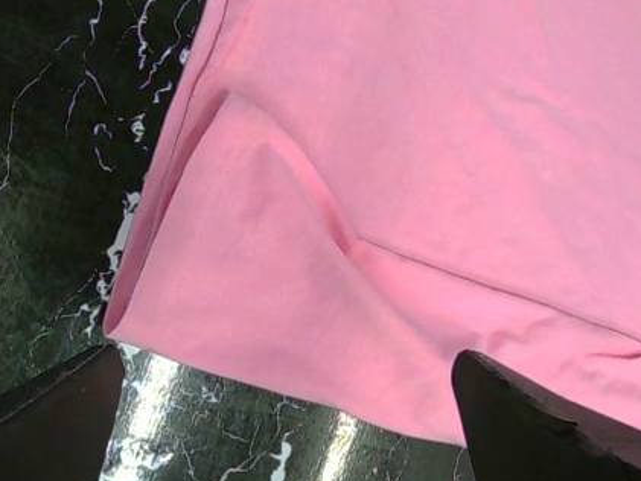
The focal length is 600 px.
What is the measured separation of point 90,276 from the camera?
285 mm

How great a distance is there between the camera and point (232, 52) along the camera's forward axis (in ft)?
1.005

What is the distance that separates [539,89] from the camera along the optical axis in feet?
1.290

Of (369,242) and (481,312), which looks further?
(481,312)

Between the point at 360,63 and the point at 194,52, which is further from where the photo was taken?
the point at 360,63

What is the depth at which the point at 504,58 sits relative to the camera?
1.248 ft

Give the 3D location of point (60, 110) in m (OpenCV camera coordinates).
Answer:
(-0.122, -0.061, 0.276)

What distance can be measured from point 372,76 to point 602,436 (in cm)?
27.9

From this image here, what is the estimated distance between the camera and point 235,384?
318mm

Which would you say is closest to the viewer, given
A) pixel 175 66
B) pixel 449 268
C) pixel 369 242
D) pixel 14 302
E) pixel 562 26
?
pixel 14 302

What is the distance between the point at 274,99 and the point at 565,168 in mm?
209

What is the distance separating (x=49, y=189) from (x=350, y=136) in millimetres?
160

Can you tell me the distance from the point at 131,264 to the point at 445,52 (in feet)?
0.717

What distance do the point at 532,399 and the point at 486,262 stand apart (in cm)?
28.2

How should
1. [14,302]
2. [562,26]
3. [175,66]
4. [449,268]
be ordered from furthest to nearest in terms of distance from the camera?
1. [562,26]
2. [449,268]
3. [175,66]
4. [14,302]

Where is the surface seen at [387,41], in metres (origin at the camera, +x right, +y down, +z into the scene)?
(0.037, -0.111, 0.344)

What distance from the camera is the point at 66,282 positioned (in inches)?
11.02

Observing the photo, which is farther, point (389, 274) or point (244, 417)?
point (389, 274)

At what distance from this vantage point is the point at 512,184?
1.268 feet

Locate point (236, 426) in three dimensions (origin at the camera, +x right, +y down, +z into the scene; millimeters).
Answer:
(-46, 103, 320)

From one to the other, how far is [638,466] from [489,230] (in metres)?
0.313

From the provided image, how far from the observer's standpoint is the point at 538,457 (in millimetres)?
100

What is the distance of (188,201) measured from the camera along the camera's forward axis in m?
0.289
